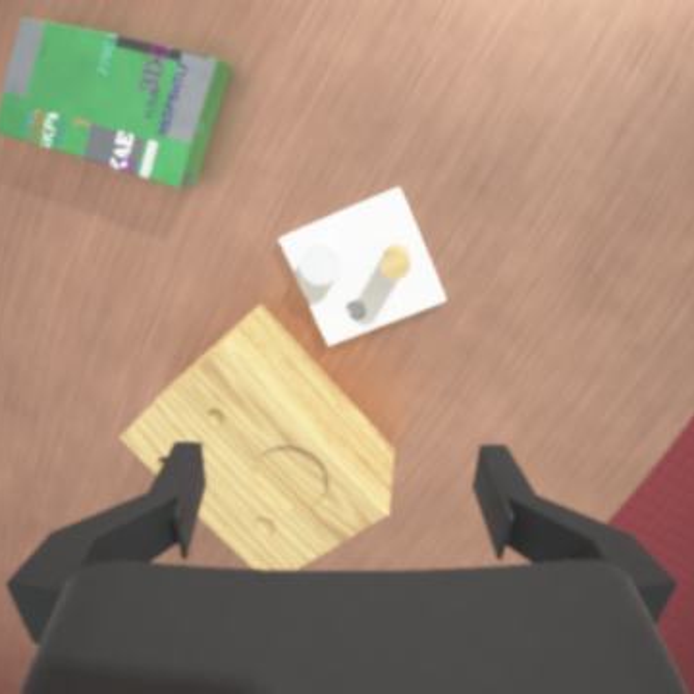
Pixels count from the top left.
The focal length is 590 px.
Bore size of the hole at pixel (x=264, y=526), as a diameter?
1.3 cm

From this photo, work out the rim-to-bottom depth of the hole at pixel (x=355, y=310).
0.7 cm

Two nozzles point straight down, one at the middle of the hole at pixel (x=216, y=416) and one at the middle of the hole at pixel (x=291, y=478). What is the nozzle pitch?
5.2 cm

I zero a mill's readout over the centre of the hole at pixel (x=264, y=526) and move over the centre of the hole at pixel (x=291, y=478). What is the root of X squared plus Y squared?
3.8 cm

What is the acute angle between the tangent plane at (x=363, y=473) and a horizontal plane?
89°

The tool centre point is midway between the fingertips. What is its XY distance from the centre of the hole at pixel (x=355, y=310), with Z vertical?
1.6 cm

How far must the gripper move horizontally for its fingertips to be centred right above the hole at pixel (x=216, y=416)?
9.4 cm

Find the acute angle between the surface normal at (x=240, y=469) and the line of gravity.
0°

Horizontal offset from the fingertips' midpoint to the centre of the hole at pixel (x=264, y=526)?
13.1 cm

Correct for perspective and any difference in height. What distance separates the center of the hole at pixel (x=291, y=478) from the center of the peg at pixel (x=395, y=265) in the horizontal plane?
11.9 cm

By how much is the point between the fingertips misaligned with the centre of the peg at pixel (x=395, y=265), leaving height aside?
2.7 cm

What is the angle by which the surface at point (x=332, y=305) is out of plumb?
90°

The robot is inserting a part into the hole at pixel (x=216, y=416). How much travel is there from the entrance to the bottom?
0.3 cm

